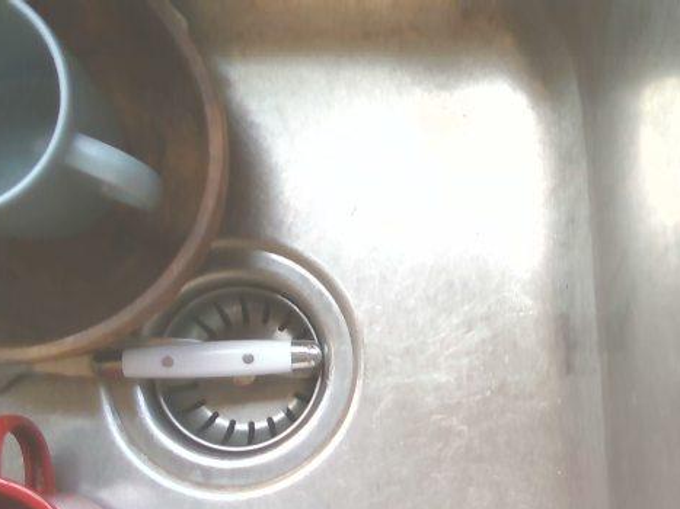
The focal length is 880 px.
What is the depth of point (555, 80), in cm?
40.1
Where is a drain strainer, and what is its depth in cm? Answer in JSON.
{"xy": [223, 413], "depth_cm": 40.8}
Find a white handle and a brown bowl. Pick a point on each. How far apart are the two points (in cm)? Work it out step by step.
White handle: pixel (262, 357), depth ≈ 39.5 cm
Brown bowl: pixel (70, 294), depth ≈ 39.6 cm
Gap in the image plane ≈ 8.9 cm
Depth gap = 39.6 − 39.5 = 0.1 cm
Distance = √(gap in the image plane² + depth gap²) = √(8.9² + 0.1²) = 8.9 cm
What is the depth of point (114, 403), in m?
0.400
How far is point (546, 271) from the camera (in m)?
0.400
